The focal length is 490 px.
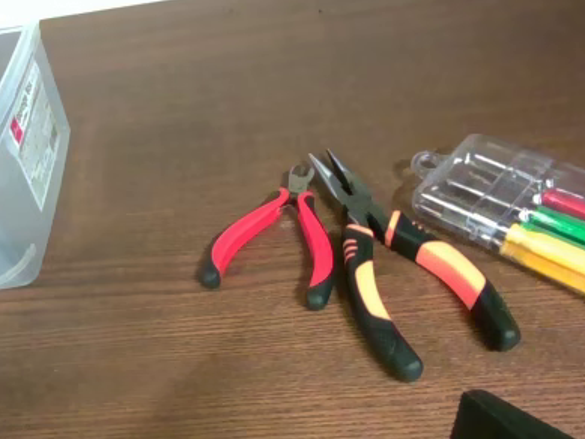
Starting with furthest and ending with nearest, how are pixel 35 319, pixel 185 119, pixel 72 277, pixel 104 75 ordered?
pixel 104 75
pixel 185 119
pixel 72 277
pixel 35 319

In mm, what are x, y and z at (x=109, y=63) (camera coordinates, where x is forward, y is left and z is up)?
(455, 178, 151)

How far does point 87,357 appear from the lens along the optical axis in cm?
24.1

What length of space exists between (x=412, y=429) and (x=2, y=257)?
0.233 meters

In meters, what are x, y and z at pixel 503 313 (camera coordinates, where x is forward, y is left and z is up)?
(0.247, -0.098, -0.045)

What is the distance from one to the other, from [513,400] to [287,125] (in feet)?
0.768

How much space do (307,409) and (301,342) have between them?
0.035 meters

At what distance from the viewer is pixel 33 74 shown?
0.946ft

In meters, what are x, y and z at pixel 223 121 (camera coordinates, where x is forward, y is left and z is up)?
(0.383, 0.056, 0.077)

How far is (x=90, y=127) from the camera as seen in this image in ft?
1.260

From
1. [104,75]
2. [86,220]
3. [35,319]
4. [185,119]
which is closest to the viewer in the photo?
[35,319]

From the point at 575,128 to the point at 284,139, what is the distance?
196 mm

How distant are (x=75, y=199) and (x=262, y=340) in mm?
173

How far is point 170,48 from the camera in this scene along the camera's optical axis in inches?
18.51

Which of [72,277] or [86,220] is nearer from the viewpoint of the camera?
[72,277]

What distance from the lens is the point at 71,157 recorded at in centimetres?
35.8

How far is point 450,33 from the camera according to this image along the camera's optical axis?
461 millimetres

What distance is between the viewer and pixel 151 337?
249mm

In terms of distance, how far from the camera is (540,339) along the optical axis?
0.252m

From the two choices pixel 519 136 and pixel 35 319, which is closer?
pixel 35 319

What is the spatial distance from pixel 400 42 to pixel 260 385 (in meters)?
0.342

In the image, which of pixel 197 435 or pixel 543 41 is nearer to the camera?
pixel 197 435

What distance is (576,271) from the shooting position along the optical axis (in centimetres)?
26.1
